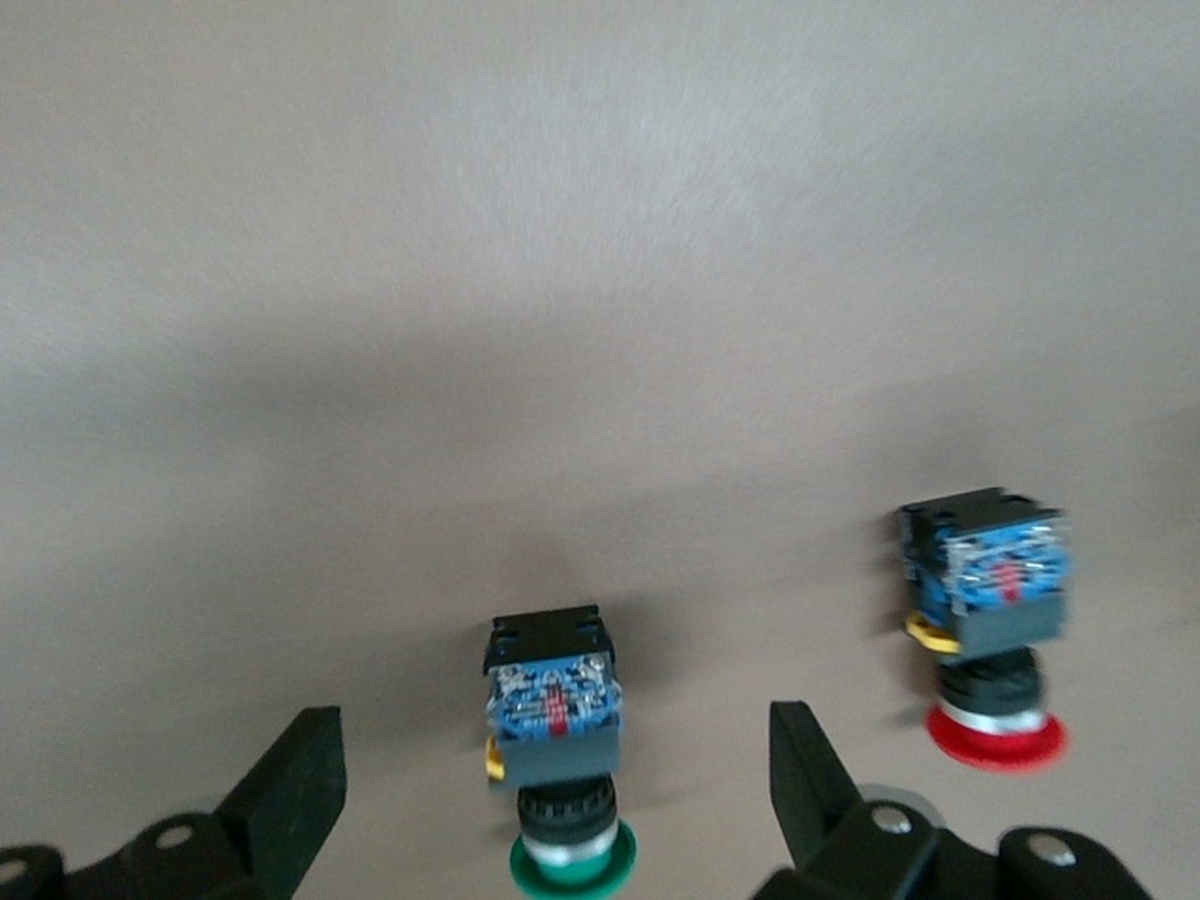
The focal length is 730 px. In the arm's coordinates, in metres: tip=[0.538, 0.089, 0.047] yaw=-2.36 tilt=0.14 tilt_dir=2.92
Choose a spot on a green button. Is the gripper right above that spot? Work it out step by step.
Green button: pixel (557, 750)
Going straight down, the gripper lands at: (553, 638)
Gap right in the picture ≈ 0.001 m
Gap up in the picture ≈ -0.029 m
Picture right, in the arm's axes = (cos(yaw), sin(yaw)) = (cos(-2.36), sin(-2.36)) = (-0.710, -0.704)
Picture up, in the arm's axes = (-sin(yaw), cos(yaw)) = (0.704, -0.710)
Move = gap right · picture right + gap up · picture up = 0.001 · (-0.710, -0.704) + (-0.029) · (0.704, -0.710) = (-0.021, 0.020) m
New position = tip + move = (0.538, 0.089) + (-0.021, 0.020) = (0.517, 0.109) m
Distance to move = √((-0.021)² + 0.020²) = 0.029 m
Lined up (within 0.02 m)? 0.029 ≥ 0.02, so no
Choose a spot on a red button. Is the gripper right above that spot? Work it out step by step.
Red button: pixel (985, 630)
Going straight down, the gripper lands at: (553, 638)
Gap right in the picture ≈ 0.121 m
Gap up in the picture ≈ -0.002 m
Picture right, in the arm's axes = (cos(yaw), sin(yaw)) = (cos(-2.36), sin(-2.36)) = (-0.710, -0.704)
Picture up, in the arm's axes = (-sin(yaw), cos(yaw)) = (0.704, -0.710)
Move = gap right · picture right + gap up · picture up = 0.121 · (-0.710, -0.704) + (-0.002) · (0.704, -0.710) = (-0.087, -0.084) m
New position = tip + move = (0.538, 0.089) + (-0.087, -0.084) = (0.451, 0.005) m
Distance to move = √((-0.087)² + (-0.084)²) = 0.121 m
Lined up (within 0.02 m)? 0.121 ≥ 0.02, so no
